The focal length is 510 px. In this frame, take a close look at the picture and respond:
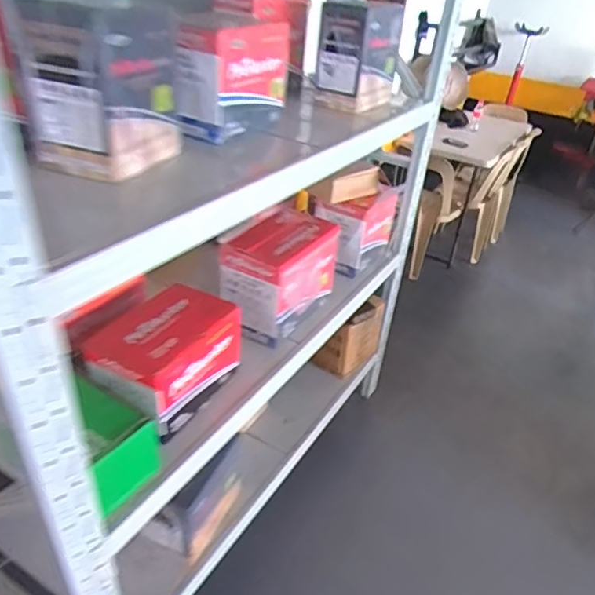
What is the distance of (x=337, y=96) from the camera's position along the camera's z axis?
1.30m

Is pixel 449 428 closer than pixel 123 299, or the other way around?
pixel 123 299

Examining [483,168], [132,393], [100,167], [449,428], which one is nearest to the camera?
[100,167]

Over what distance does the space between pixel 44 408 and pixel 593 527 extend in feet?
5.70

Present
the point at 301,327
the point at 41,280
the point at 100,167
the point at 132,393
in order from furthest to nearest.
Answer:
1. the point at 301,327
2. the point at 132,393
3. the point at 100,167
4. the point at 41,280

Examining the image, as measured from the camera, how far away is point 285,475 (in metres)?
1.52

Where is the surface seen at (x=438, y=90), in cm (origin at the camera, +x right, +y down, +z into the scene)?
(39.8, -58.2, 146.8)

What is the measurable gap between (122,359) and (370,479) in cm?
111.2

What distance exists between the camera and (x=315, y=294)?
134.2 centimetres

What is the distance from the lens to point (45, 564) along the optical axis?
4.668 feet

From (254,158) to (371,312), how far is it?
0.79 metres

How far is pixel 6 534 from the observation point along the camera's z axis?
134.6 cm

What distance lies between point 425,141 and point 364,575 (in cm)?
132.5

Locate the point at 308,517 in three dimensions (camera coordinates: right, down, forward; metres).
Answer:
(0.038, 0.723, 1.647)

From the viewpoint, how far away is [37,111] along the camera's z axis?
2.641ft

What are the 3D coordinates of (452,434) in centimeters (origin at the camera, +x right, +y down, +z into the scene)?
(58.0, 51.3, 188.3)

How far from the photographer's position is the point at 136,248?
0.68 m

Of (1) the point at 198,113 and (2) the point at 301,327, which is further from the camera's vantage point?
(2) the point at 301,327

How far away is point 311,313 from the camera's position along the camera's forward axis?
1412 mm

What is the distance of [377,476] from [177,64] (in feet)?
4.75

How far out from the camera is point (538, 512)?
5.516ft

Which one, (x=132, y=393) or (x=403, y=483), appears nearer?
(x=132, y=393)

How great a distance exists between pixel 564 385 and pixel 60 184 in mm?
2559
